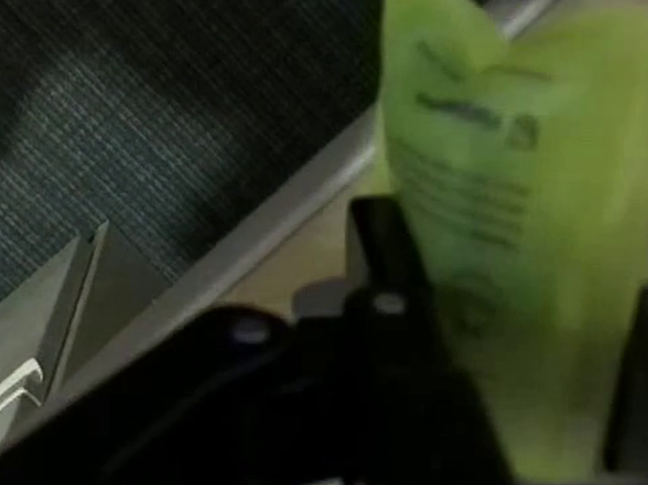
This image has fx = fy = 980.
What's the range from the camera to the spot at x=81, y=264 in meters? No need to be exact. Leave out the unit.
0.94
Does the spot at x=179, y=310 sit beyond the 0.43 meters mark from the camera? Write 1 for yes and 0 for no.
0
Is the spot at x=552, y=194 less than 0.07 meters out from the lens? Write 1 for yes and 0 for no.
0
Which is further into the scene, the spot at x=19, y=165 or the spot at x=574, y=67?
spot at x=19, y=165
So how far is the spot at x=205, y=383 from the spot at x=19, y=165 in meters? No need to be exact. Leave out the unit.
0.94
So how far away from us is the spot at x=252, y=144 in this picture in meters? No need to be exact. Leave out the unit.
1.03
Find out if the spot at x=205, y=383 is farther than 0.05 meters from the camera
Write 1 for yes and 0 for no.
1
